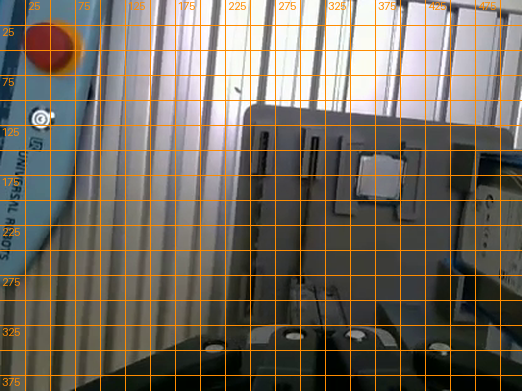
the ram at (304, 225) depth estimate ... 37.6 centimetres.
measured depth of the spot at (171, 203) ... 38.3 centimetres.
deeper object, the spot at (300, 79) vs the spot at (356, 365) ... The spot at (300, 79).
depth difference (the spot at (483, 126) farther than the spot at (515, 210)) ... 7.8 centimetres.
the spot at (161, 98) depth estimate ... 37.1 centimetres.
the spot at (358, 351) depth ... 10.8 centimetres.
